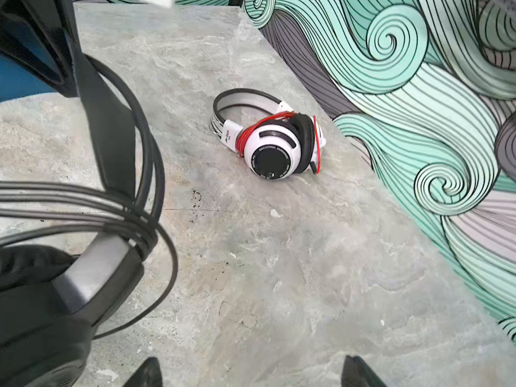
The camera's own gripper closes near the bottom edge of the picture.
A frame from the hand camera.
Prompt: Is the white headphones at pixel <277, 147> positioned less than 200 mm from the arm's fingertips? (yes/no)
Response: no

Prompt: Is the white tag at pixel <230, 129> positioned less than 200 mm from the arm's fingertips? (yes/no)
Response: no

